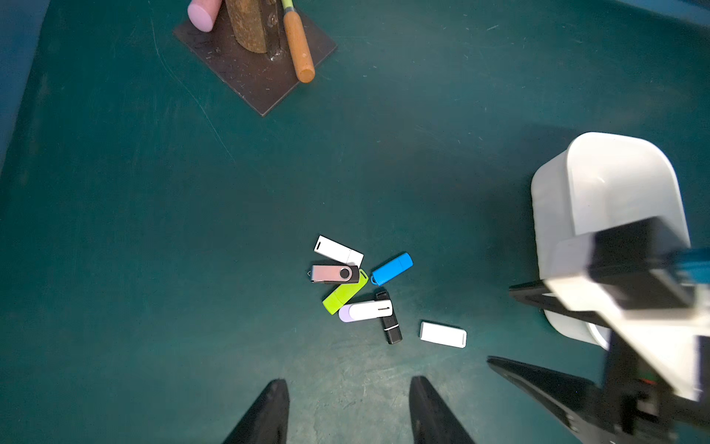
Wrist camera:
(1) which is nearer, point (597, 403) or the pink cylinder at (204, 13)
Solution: Point (597, 403).
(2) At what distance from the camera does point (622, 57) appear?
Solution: 416 millimetres.
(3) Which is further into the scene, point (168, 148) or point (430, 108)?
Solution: Point (430, 108).
